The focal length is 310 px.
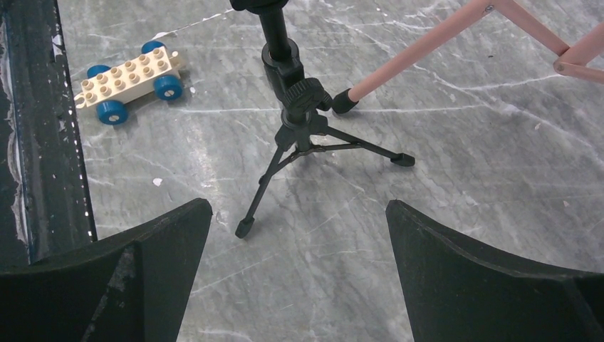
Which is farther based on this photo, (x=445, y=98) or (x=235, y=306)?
(x=445, y=98)

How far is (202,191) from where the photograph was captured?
12.23 inches

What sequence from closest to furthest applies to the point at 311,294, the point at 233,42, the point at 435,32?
the point at 435,32 → the point at 311,294 → the point at 233,42

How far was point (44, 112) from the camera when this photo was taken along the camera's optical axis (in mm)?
346

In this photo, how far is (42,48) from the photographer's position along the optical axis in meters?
0.369

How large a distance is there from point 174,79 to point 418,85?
0.837 feet

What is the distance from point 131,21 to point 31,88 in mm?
138

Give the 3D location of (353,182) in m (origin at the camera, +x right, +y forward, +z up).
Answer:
(0.045, 0.301, -0.012)

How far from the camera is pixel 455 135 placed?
0.305m

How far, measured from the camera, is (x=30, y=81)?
14.06 inches

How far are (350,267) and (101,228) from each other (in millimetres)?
251

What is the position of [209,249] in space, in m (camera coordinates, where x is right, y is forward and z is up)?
(-0.094, 0.296, -0.076)

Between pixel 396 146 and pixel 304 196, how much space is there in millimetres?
104

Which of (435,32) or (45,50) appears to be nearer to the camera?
(435,32)

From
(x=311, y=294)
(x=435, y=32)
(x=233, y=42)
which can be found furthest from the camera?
(x=233, y=42)

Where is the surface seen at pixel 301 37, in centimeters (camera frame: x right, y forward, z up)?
(-0.7, 34.7, 14.9)

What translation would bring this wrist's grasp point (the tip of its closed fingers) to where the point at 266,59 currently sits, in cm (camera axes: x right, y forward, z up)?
(-1.5, 0.4, 7.3)

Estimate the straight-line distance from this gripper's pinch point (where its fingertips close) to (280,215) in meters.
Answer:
0.153

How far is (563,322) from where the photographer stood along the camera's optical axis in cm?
5.1

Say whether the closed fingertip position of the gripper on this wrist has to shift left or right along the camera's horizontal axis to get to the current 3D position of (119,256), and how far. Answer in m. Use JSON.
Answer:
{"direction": "left", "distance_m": 0.045}

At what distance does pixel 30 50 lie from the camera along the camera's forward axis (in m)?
0.368

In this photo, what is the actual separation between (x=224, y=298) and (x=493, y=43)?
37.7 centimetres

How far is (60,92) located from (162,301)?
14.45 inches

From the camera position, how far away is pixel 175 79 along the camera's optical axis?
32.4 cm

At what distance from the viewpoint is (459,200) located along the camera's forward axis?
28.9 centimetres

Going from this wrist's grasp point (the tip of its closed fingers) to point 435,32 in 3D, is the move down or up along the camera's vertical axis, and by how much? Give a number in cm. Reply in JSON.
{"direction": "up", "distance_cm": 11.6}

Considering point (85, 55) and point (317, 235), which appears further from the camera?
point (85, 55)
